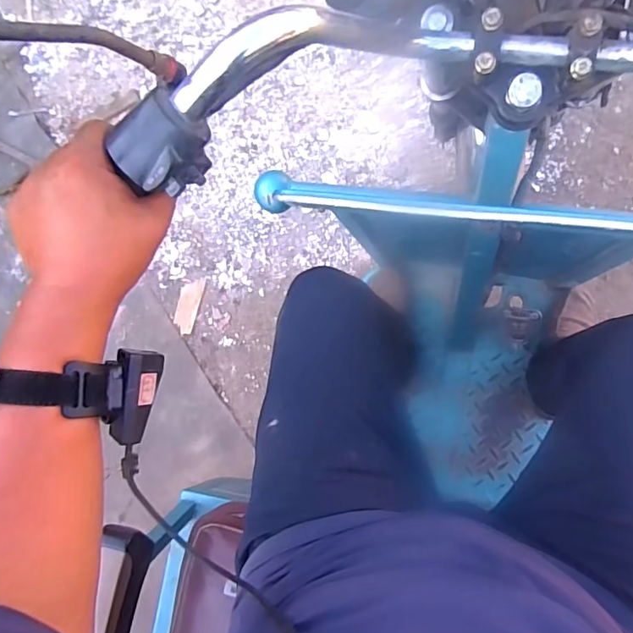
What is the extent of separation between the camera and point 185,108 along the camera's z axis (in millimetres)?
340

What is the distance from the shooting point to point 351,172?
128.1 cm

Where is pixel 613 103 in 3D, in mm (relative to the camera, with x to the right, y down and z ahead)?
(718, -512, 1157)

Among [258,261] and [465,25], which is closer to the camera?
[465,25]

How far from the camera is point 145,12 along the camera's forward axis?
4.944 ft

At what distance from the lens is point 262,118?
138.1 cm

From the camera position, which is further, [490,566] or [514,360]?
[514,360]

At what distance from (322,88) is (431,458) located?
1.012m

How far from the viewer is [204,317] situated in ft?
4.394

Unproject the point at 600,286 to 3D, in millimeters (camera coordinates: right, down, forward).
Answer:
(656, -69, 1086)

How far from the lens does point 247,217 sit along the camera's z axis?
1.354m

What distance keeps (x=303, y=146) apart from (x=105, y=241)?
1.078 metres

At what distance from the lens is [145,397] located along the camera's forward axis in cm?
38.4

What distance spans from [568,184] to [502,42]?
2.872ft

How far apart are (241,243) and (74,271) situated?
1023 millimetres

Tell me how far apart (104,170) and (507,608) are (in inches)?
14.66

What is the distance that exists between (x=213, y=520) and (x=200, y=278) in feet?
2.794

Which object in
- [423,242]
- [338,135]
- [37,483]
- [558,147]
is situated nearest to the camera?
[37,483]

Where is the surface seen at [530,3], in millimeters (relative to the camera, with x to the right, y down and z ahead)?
(192, -279, 441)

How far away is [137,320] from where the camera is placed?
4.469 ft

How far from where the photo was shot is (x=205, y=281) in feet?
4.441

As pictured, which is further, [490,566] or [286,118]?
[286,118]

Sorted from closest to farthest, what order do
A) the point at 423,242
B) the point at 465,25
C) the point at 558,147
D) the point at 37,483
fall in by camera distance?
the point at 37,483
the point at 465,25
the point at 423,242
the point at 558,147
